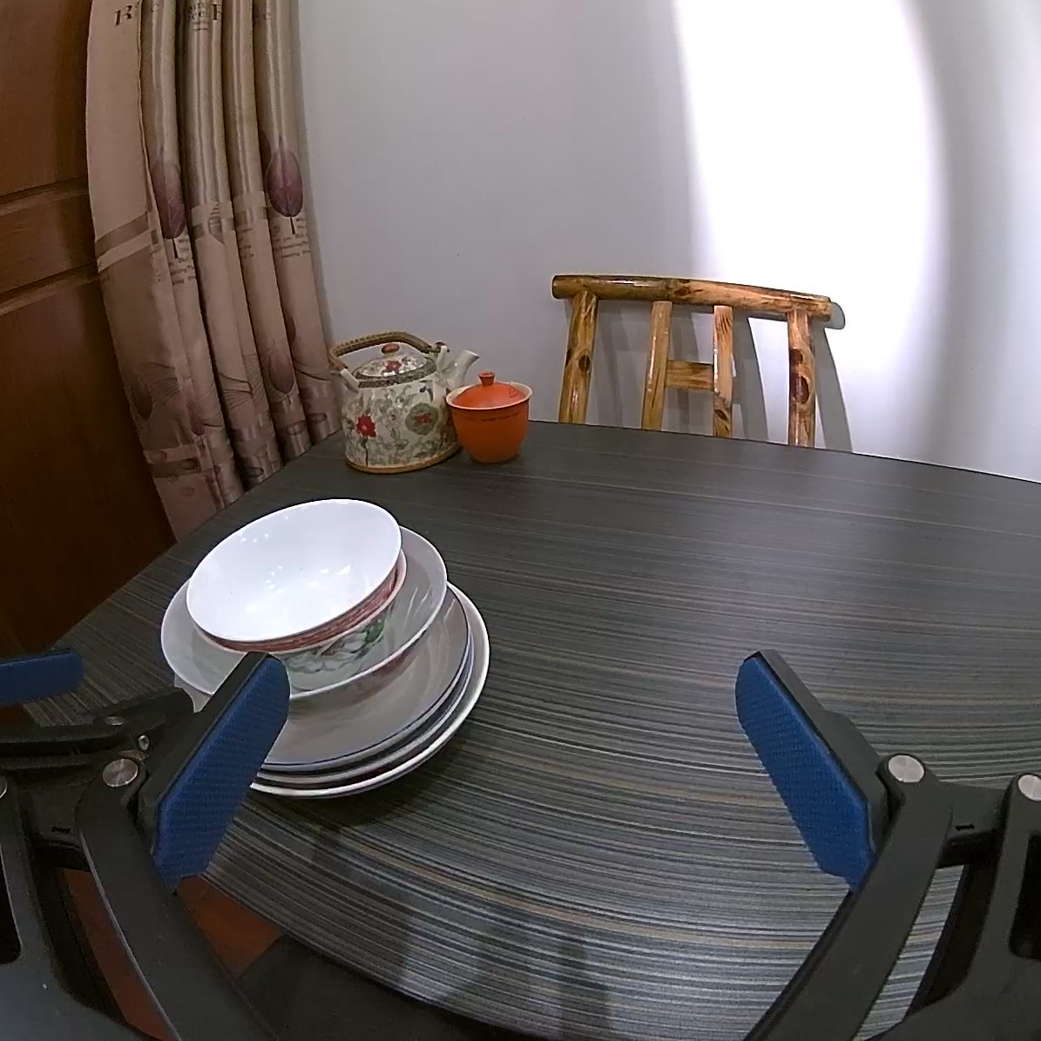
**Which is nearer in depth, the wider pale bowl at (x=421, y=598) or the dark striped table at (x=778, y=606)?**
the wider pale bowl

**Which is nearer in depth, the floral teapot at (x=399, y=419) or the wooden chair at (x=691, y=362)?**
the floral teapot

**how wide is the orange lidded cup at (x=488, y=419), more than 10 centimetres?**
no

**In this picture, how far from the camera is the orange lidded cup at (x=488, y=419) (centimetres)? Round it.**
roughly 52 centimetres

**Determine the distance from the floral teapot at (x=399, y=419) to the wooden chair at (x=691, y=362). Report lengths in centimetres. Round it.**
roughly 42 centimetres

